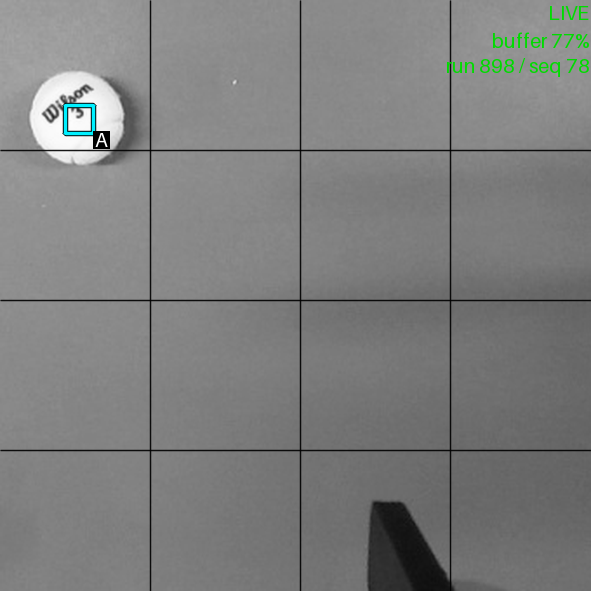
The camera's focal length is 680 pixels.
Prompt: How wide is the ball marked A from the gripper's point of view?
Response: 67mm

